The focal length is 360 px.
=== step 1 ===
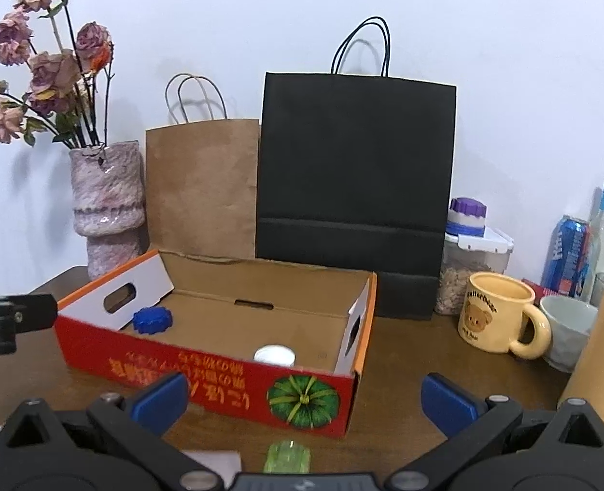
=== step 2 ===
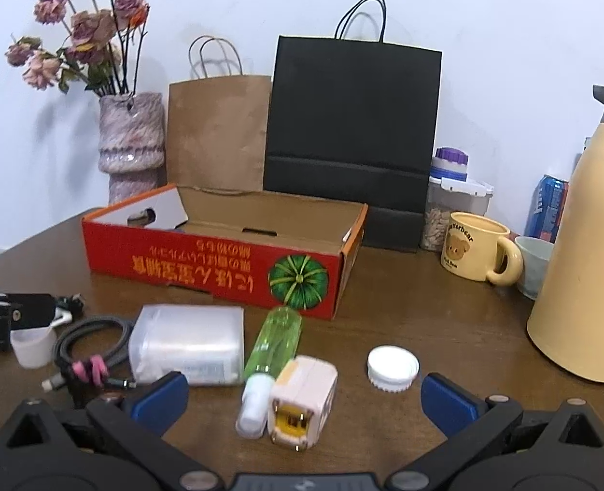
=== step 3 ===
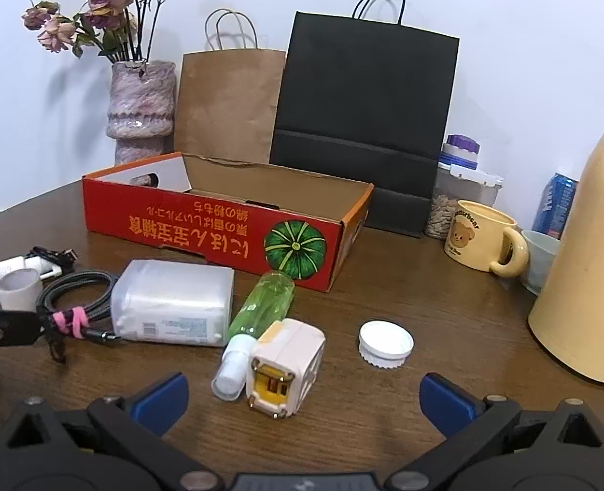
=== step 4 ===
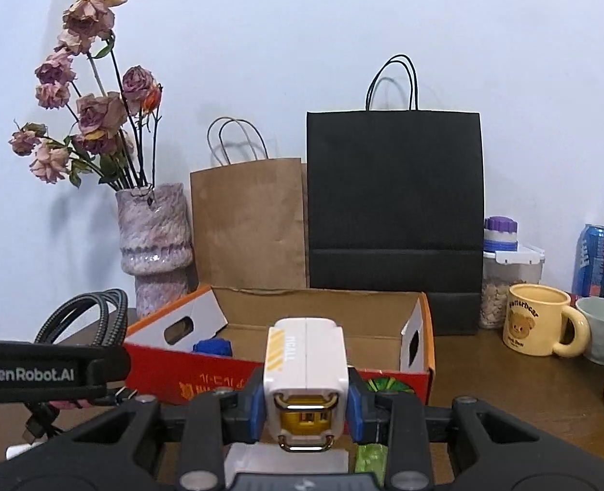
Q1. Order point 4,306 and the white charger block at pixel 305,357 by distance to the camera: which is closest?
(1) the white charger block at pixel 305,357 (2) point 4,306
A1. (1)

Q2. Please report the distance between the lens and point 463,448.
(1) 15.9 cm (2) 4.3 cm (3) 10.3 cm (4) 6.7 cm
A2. (4)

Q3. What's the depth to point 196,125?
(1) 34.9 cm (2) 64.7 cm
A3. (2)

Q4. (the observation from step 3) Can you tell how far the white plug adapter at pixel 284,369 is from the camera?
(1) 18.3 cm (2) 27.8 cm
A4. (1)

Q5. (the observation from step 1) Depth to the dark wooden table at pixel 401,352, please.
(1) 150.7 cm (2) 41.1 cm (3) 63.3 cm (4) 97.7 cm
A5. (2)

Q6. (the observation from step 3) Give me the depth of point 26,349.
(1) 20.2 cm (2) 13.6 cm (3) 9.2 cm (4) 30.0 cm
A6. (1)

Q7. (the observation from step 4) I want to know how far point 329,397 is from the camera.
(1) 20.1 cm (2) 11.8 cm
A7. (2)

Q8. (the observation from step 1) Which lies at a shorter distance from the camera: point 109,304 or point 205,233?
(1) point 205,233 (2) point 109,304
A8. (2)

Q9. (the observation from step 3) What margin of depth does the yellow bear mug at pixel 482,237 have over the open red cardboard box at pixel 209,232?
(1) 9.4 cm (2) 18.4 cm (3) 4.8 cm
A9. (1)

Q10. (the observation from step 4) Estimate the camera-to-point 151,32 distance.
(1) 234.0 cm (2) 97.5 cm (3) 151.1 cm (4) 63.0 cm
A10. (4)

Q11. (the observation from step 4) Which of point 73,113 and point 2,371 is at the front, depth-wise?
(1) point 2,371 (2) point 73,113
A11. (1)

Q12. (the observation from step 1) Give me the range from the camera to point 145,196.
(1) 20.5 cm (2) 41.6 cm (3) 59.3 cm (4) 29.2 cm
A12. (3)

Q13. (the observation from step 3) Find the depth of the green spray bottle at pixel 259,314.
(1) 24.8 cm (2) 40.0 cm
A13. (1)

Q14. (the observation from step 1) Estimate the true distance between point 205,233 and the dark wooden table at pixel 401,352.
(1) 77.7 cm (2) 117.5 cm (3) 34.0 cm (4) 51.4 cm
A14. (3)

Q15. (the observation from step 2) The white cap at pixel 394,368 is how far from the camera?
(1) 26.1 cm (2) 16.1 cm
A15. (1)

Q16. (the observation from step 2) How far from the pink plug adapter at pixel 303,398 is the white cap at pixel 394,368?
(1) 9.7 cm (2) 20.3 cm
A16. (1)

